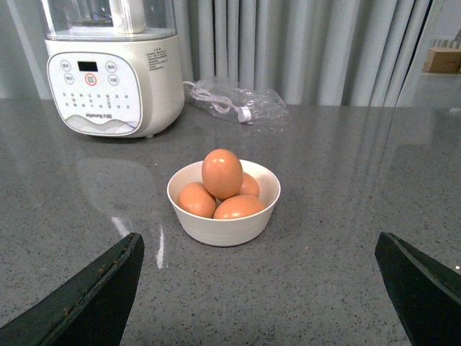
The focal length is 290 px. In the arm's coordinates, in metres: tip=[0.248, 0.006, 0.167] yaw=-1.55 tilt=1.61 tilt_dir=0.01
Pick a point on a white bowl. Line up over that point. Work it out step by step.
White bowl: pixel (213, 232)
Going straight down, the gripper lands: below the image
Gap right in the image ≈ -0.026 m
Gap up in the image ≈ 0.138 m
Image right, in the arm's axes = (cos(yaw), sin(yaw)) = (cos(-1.55), sin(-1.55)) = (0.021, -1.000)
Image up, in the arm's axes = (-sin(yaw), cos(yaw)) = (1.000, 0.021)
Move = gap right × image right + gap up × image up = -0.026 × (0.021, -1.000) + 0.138 × (1.000, 0.021) = (0.137, 0.029) m
Target = tip + move = (0.248, 0.006) + (0.137, 0.029) = (0.385, 0.035) m
Length of the move = √(0.137² + 0.029²) = 0.140 m
Lined up to begin with (within 0.02 m)? 0.140 ≥ 0.02, so no
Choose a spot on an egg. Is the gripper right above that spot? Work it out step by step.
Egg: pixel (221, 167)
Going straight down, the gripper lands: below the image
Gap right in the image ≈ -0.018 m
Gap up in the image ≈ 0.170 m
Image right, in the arm's axes = (cos(yaw), sin(yaw)) = (cos(-1.55), sin(-1.55)) = (0.021, -1.000)
Image up, in the arm's axes = (-sin(yaw), cos(yaw)) = (1.000, 0.021)
Move = gap right × image right + gap up × image up = -0.018 × (0.021, -1.000) + 0.170 × (1.000, 0.021) = (0.170, 0.022) m
Target = tip + move = (0.248, 0.006) + (0.170, 0.022) = (0.418, 0.028) m
Length of the move = √(0.170² + 0.022²) = 0.171 m
Lined up (within 0.02 m)? 0.171 ≥ 0.02, so no
